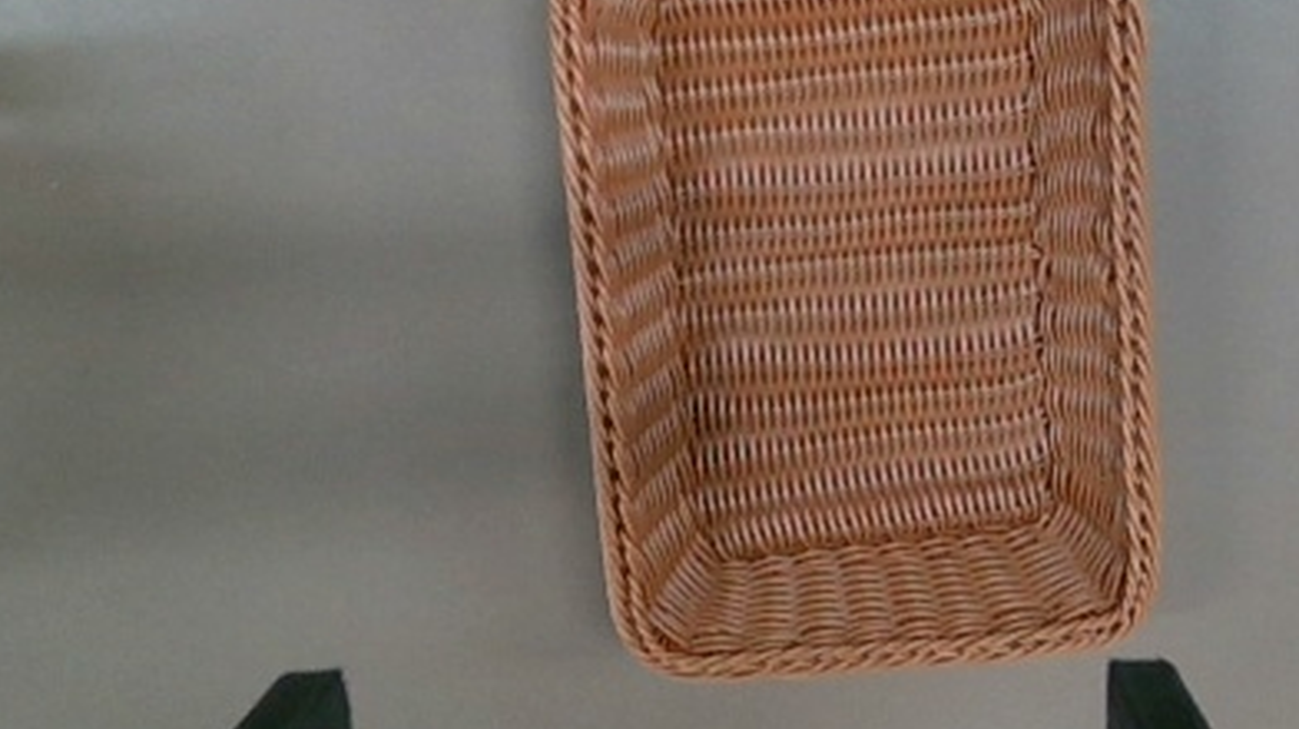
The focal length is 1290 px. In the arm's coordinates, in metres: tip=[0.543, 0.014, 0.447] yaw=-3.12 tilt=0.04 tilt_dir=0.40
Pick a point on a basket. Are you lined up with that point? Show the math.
Basket: pixel (849, 107)
Going straight down, the gripper lands at: (822, 225)
Error right in the image ~ 0.012 m
Error up in the image ~ 0.054 m
Image right, in the arm's axes = (cos(yaw), sin(yaw)) = (cos(-3.12), sin(-3.12)) = (-1.000, -0.022)
Image up, in the arm's axes = (-sin(yaw), cos(yaw)) = (0.022, -1.000)
Move = error right * image right + error up * image up = 0.012 * (-1.000, -0.022) + 0.054 * (0.022, -1.000) = (-0.011, -0.054) m
New position = tip + move = (0.543, 0.014) + (-0.011, -0.054) = (0.532, -0.040) m
Distance to move = sqrt((-0.011)**2 + (-0.054)**2) = 0.055 m
Lined up (within 0.02 m)? 0.055 >= 0.02, so no
